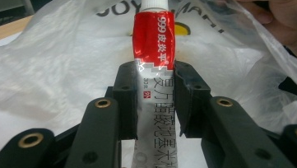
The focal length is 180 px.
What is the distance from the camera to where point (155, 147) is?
0.305ft

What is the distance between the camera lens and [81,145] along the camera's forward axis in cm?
5.5

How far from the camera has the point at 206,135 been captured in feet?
0.270

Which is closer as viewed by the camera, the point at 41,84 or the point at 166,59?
the point at 166,59

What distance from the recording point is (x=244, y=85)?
318mm

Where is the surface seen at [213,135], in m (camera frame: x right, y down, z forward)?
(0.027, 0.022, 0.075)

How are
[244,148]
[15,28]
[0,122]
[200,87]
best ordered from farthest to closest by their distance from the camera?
[15,28] > [0,122] > [200,87] > [244,148]

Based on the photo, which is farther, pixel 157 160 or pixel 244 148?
pixel 157 160

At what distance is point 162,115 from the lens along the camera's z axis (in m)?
0.097

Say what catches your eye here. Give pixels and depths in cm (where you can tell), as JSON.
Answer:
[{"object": "bag", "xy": [52, 63]}, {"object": "ointment tube", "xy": [154, 39], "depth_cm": 8.9}]

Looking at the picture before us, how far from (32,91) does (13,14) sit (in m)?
1.612

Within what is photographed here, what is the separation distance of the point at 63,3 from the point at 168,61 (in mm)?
167

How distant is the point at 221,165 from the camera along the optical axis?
0.224 ft

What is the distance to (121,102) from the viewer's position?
3.20 inches

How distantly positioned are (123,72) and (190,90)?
3.8 cm

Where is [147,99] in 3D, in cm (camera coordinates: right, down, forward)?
(-0.1, 0.8, 9.9)

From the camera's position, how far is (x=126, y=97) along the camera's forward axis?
0.265 ft

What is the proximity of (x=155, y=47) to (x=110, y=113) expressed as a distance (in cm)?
4.1
